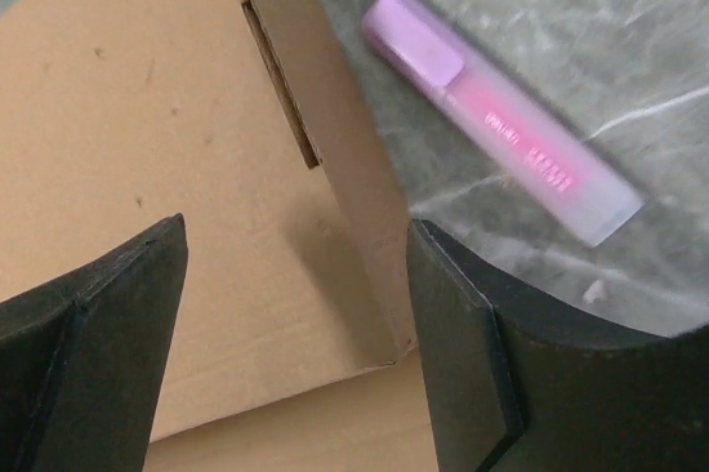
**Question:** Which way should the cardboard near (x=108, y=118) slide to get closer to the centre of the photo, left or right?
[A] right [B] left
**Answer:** A

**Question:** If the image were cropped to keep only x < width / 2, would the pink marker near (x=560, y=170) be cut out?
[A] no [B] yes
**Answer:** B

